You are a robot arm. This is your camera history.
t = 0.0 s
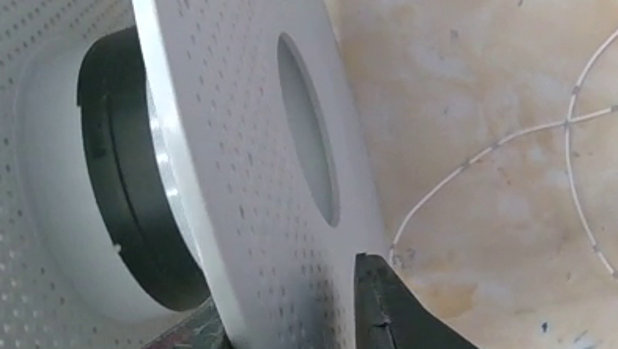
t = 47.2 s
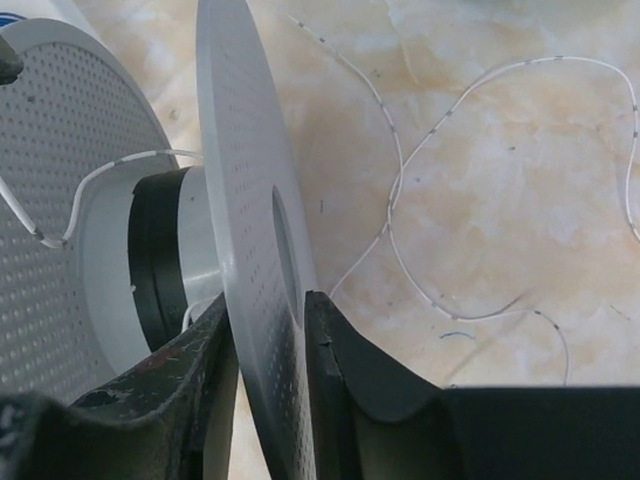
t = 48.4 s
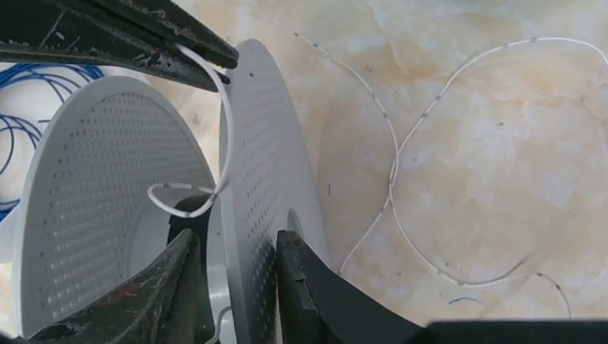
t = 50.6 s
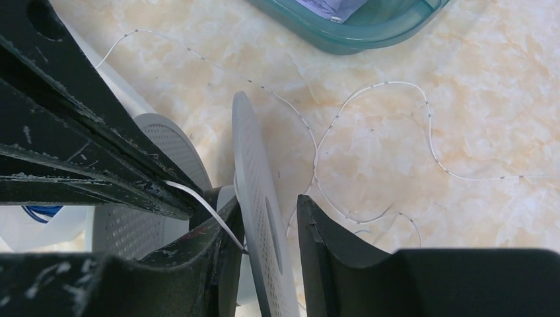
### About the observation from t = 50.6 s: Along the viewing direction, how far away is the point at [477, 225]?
28.9 cm

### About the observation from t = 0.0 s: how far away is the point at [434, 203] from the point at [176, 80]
19.9 cm

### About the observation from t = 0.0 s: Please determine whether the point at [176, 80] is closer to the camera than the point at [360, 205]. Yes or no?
yes

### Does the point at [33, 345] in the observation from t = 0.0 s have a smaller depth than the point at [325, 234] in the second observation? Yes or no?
yes

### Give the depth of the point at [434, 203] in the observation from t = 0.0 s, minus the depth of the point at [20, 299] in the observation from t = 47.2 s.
15.6 cm

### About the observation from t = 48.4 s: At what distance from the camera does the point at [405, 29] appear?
32.0 cm

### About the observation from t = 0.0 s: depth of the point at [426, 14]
28.1 cm

